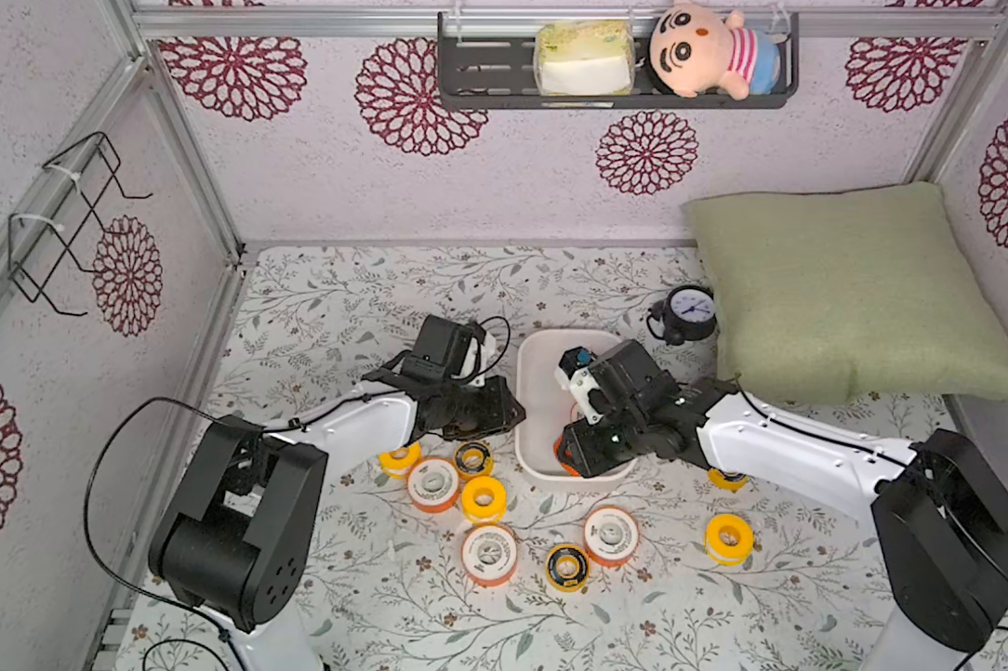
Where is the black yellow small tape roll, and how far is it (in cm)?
(475, 460), 96.6 cm
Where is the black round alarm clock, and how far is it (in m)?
(689, 312), 1.113 m
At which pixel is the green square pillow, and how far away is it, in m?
(821, 294), 0.984 m
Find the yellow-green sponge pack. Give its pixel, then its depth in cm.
(572, 55), 92.5 cm
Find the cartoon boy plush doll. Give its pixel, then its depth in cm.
(693, 49), 86.1 cm
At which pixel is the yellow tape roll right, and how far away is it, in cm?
(728, 540), 89.8 cm
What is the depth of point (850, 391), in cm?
97.0
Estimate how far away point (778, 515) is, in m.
0.924
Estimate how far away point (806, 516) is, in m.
0.923
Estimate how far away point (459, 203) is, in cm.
122.4
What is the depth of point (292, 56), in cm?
100.8
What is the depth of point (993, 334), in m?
0.958
